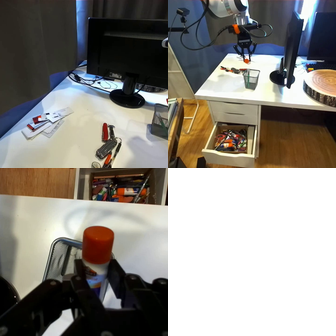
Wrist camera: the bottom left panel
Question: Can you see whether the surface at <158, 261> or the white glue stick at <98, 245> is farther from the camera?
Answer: The surface at <158, 261>.

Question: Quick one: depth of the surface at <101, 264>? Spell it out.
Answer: Fifteen centimetres.

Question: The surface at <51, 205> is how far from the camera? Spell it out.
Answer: Thirty-seven centimetres.

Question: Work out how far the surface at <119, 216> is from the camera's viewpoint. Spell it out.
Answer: Thirty-seven centimetres.

